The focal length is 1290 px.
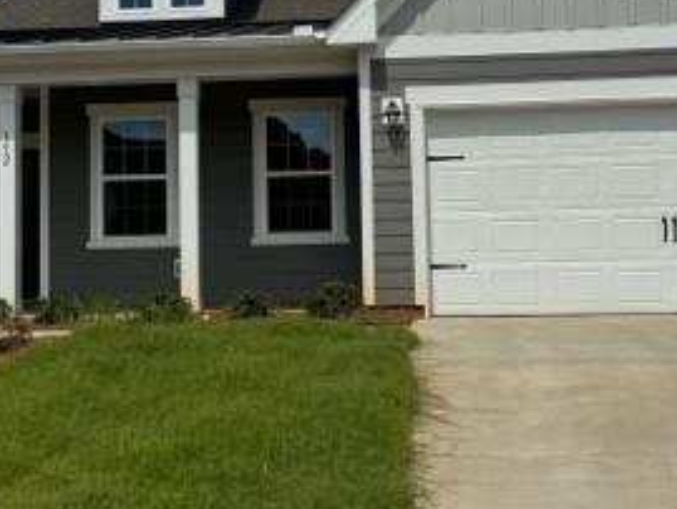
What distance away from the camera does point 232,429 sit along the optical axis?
277 inches

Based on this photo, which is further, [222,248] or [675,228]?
[222,248]

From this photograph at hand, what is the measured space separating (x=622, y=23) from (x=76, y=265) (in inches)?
277

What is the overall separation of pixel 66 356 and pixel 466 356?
124 inches

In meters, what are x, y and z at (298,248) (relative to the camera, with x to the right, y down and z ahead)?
(-0.47, -0.08, 15.16)

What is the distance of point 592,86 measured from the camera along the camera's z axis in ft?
42.6

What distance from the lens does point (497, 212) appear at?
1319cm

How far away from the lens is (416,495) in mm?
6392

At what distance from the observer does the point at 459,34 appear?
1316cm

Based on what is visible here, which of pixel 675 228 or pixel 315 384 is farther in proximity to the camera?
pixel 675 228

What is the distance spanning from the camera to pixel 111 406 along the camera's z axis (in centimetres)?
776

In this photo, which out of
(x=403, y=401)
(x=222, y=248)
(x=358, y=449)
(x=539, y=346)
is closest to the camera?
(x=358, y=449)

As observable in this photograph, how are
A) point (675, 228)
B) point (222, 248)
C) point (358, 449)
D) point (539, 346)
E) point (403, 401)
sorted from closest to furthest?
point (358, 449) < point (403, 401) < point (539, 346) < point (675, 228) < point (222, 248)

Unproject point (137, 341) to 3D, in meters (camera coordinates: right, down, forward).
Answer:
(-1.49, 0.64, 9.59)

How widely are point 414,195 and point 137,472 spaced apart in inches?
285

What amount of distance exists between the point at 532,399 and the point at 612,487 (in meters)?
2.07

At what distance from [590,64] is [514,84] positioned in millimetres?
789

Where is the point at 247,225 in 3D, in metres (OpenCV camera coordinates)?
(-1.08, -0.35, 15.29)

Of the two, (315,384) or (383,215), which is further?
(383,215)

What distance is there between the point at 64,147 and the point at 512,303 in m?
5.98

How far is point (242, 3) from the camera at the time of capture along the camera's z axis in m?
17.7

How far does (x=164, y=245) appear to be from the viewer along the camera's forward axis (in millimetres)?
15498

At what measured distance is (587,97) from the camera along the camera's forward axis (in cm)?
1298
